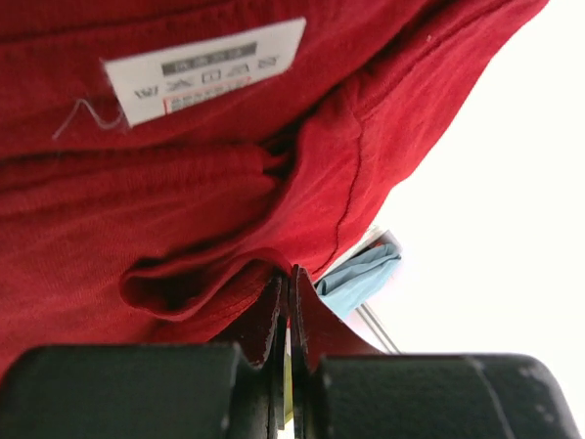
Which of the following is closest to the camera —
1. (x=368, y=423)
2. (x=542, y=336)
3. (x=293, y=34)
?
(x=368, y=423)

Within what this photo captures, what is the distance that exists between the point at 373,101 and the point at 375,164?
0.172 feet

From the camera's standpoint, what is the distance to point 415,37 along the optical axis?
10.0 centimetres

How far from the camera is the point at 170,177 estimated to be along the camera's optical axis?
8.0 cm

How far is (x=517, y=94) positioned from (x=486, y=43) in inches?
15.71

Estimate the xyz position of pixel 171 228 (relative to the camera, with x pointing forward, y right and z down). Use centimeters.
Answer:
(9.6, -3.0, 0.2)

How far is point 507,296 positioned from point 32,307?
27.83 inches

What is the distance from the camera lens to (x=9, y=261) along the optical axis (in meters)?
0.070

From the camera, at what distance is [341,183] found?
151 millimetres

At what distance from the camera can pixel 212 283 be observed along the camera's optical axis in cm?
13.5

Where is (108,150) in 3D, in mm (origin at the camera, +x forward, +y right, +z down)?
(67, -32, -12)

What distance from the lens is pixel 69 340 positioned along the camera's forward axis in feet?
0.406

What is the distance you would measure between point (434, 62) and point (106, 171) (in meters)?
0.101

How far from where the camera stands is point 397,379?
0.104 feet

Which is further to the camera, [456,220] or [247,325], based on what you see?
[456,220]

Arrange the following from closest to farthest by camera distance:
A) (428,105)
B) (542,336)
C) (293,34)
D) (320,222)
(293,34) < (428,105) < (320,222) < (542,336)

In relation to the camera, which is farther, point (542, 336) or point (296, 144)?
point (542, 336)

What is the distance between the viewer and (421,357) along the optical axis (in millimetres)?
33

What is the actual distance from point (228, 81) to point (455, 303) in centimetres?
79.9

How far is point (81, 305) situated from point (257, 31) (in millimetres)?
88

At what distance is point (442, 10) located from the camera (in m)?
0.099

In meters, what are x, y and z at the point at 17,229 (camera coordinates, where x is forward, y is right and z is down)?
(0.063, -0.046, 0.002)

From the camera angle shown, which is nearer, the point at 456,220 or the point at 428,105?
the point at 428,105
